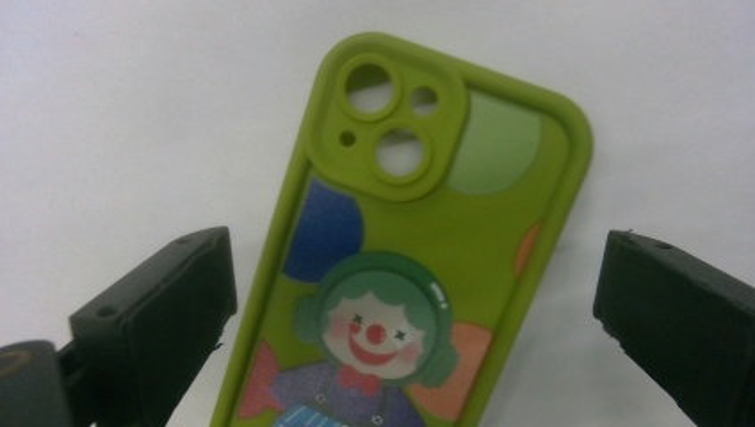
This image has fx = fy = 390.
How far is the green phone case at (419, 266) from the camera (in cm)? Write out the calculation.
Physical size ≈ 7.6 cm
Edge pixels: (273, 222), (530, 301)
Size in the image = sqrt((530 - 273)^2 + (301 - 222)^2) = 269 px
Depth = focal length * physical size / size in the image = 390 * 7.6 / 269 = 11.0 cm
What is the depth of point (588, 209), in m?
0.12
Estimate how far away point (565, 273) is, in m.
0.12
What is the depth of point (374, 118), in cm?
10.3
